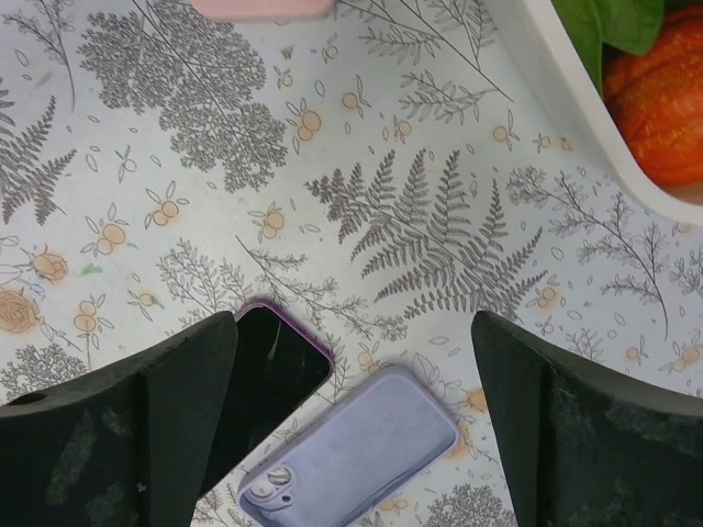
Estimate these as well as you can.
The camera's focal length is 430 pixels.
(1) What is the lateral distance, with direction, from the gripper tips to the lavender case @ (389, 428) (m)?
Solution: Right by 0.025 m.
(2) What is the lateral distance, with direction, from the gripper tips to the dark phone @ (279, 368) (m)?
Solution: Left by 0.046 m.
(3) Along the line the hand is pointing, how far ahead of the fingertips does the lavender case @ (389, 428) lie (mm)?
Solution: 23 mm.
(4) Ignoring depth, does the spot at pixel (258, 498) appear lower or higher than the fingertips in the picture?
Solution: Lower.
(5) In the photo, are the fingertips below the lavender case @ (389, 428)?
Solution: No.
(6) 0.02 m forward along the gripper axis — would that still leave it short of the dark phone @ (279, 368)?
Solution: Yes.
